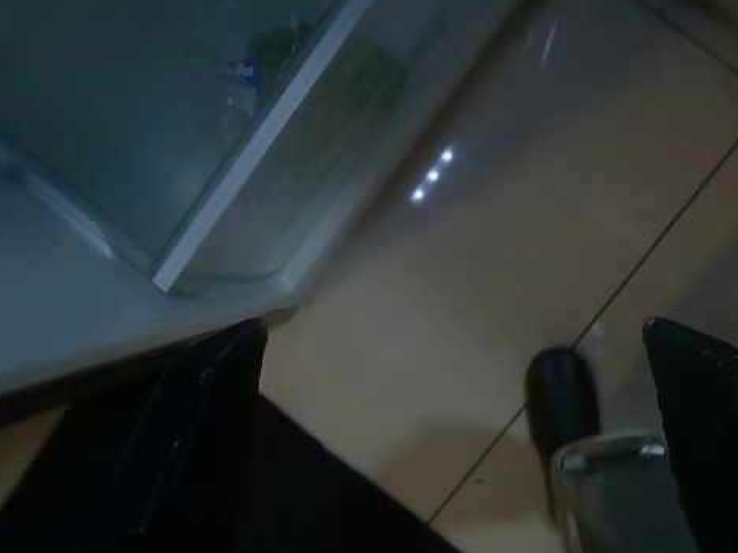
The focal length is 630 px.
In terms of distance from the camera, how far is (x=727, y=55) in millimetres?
583

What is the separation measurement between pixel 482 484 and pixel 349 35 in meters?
0.459

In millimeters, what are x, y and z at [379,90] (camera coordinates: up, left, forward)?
(149, -8, 508)

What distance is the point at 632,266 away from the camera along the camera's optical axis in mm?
612

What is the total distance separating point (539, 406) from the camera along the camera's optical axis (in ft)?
2.018

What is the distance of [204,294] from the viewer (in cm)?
47.3

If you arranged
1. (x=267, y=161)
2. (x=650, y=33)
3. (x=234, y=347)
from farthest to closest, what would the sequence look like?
(x=650, y=33) → (x=267, y=161) → (x=234, y=347)

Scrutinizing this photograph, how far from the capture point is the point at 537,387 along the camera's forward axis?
0.620 m

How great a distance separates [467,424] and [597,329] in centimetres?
16.5

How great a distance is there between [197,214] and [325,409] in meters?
0.316

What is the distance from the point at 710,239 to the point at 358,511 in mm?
449

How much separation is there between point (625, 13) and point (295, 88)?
389 mm

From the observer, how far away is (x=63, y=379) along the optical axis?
1.074ft

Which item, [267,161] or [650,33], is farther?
[650,33]

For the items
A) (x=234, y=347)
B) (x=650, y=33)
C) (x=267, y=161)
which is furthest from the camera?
(x=650, y=33)

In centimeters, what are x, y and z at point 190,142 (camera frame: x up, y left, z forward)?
(12.0, 15.9, 57.8)

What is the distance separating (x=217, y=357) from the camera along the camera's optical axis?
0.090m

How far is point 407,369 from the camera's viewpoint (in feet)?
2.132

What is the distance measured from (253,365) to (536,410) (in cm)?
56.2

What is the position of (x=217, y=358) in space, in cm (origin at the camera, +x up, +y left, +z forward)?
(-1.2, 2.1, 8.9)

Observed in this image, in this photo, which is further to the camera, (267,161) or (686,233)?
(686,233)

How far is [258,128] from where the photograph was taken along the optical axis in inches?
15.55
